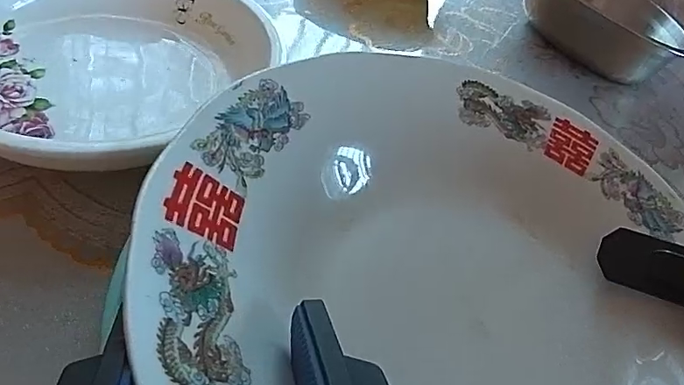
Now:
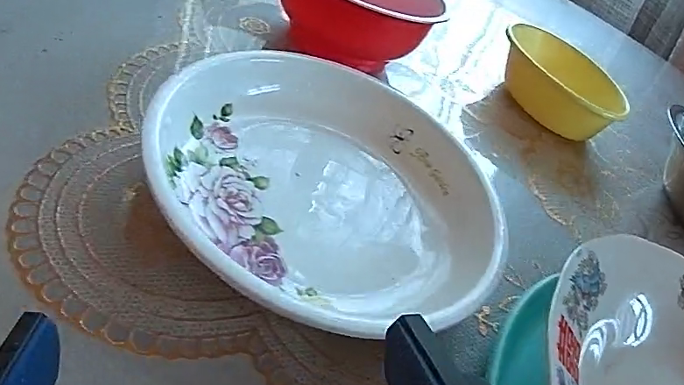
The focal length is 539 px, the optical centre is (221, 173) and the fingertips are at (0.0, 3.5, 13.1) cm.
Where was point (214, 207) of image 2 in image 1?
out of view
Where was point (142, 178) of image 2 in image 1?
out of view
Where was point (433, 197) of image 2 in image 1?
[220, 50]
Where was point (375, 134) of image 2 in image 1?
[158, 12]
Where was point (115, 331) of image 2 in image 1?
out of view
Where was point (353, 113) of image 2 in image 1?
out of view
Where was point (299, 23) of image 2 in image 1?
out of view
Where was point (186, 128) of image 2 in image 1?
out of view
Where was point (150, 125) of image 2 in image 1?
out of view
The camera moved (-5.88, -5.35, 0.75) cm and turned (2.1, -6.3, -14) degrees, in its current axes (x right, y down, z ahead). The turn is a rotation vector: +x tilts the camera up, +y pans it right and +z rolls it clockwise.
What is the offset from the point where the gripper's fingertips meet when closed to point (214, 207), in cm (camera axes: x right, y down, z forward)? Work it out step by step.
In image 1: out of view, so can't triangulate
Depth by eye ~ 20.2 cm
Right of the camera = (x - centre x) * depth / focal length = (214 - 221) * 20.2 / 539 = -0.3 cm
Down from the camera = (y - centre y) * depth / focal length = (207 - 173) * 20.2 / 539 = 1.3 cm
Offset = (right, down, depth) - fingertips = (-0.3, 1.3, 20.2) - (0.0, 3.5, 13.1) = (-0.3, -2.2, 7.1) cm
Between the fingers? no
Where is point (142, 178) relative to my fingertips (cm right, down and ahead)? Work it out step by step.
In image 1: out of view, so can't triangulate
Depth by eye ~ 21.5 cm
Right of the camera = (x - centre x) * depth / focal length = (142 - 221) * 21.5 / 539 = -3.2 cm
Down from the camera = (y - centre y) * depth / focal length = (178 - 173) * 21.5 / 539 = 0.2 cm
Offset = (right, down, depth) - fingertips = (-3.2, 0.2, 21.5) - (0.0, 3.5, 13.1) = (-3.2, -3.3, 8.4) cm
Between the fingers? no
